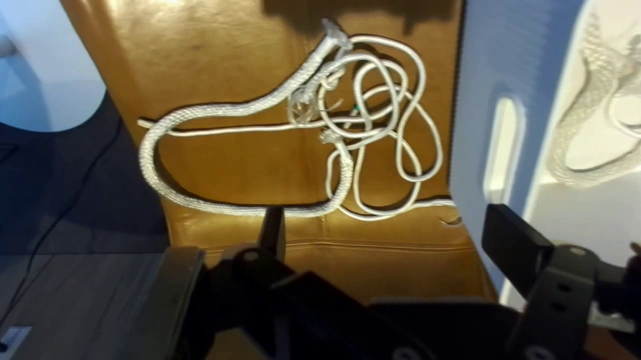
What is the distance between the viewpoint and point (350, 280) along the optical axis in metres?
0.486

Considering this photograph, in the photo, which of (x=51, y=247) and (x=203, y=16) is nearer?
(x=203, y=16)

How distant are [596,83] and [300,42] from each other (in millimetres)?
300

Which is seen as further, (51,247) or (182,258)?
(51,247)

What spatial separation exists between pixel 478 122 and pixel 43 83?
136.2 cm

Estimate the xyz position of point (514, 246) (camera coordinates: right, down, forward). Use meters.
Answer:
(0.071, 0.024, 0.134)

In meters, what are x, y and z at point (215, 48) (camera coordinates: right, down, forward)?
(-0.104, -0.132, 0.368)

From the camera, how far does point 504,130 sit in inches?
10.97

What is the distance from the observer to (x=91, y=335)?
132.4 centimetres

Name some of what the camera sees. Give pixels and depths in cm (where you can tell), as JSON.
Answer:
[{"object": "thin white cord", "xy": [225, 131]}, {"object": "thick white rope", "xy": [215, 110]}, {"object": "white bin", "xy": [470, 150], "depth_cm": 34.7}, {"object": "tan chair seat", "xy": [240, 165], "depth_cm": 45.2}]

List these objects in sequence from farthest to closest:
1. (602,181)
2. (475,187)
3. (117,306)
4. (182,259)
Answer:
(117,306) → (602,181) → (475,187) → (182,259)

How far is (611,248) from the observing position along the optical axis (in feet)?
1.226

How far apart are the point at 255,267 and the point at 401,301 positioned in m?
0.042

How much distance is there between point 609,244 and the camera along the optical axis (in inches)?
14.89

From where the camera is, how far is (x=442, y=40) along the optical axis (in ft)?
1.154

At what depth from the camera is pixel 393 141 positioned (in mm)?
421

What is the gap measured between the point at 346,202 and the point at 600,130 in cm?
29.7

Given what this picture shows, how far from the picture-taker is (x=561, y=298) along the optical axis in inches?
3.43
